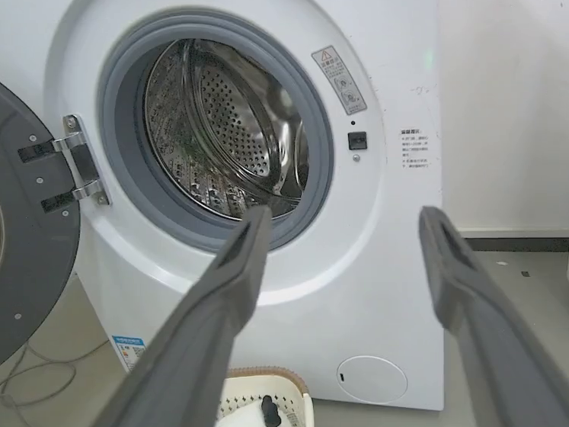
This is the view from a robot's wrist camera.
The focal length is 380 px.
Question: Can you tell how much farther the camera is from pixel (470, 127) than from pixel (155, 273)?
Answer: 7.3 inches

Question: How far is it from pixel (87, 105) over to pixel (151, 147)?
Answer: 4.3 inches

Question: Please determine how far apart pixel (390, 52) and pixel (470, 127) are.
Answer: 22.5 inches

Question: Find the distance between pixel (474, 91) and pixel (23, 53).
Answer: 32.4 inches

Question: What's the depth to pixel (474, 91)?
Answer: 31.1 inches

Question: I want to know how far pixel (390, 52) is from the camera.
Answer: 14.5 inches

Question: depth of pixel (151, 147)
Answer: 24.9 inches

Question: distance from camera to pixel (23, 53)?
Answer: 20.8 inches

